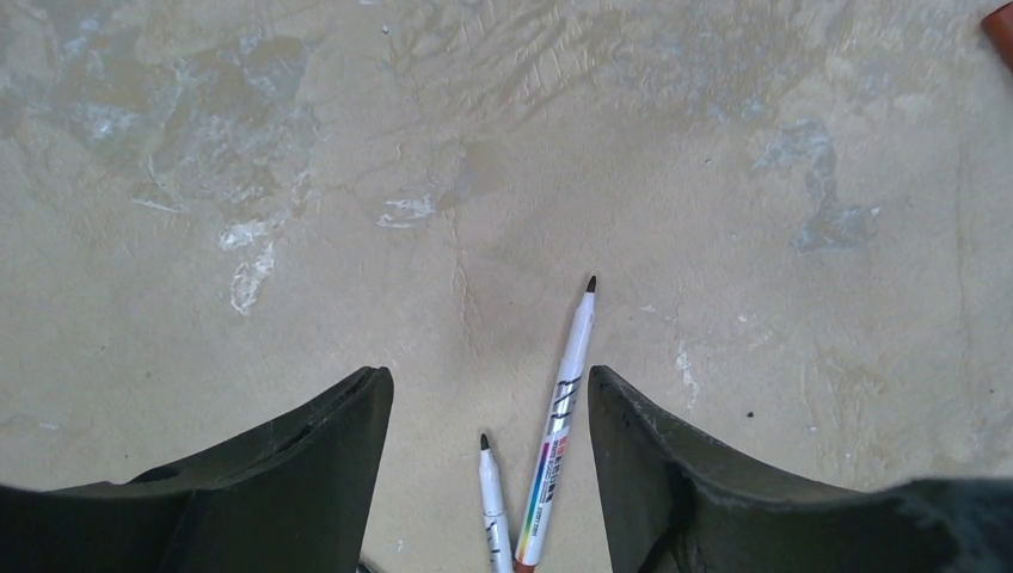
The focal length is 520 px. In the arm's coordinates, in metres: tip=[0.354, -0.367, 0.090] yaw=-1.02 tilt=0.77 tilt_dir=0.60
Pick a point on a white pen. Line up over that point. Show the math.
White pen: pixel (497, 536)
Where the gripper would land: (503, 335)
Error right in the picture ≈ -0.001 m
Error up in the picture ≈ -0.088 m
Picture right, in the arm's axes = (cos(yaw), sin(yaw)) = (cos(-1.02), sin(-1.02)) = (0.523, -0.852)
Picture up, in the arm's axes = (-sin(yaw), cos(yaw)) = (0.852, 0.523)
Move = error right × picture right + error up × picture up = -0.001 × (0.523, -0.852) + (-0.088) × (0.852, 0.523) = (-0.075, -0.045) m
Target = tip + move = (0.354, -0.367) + (-0.075, -0.045) = (0.279, -0.412) m
Length of the move = √((-0.075)² + (-0.045)²) = 0.087 m
Lined up before moving (within 0.02 m)? 0.087 ≥ 0.02, so no
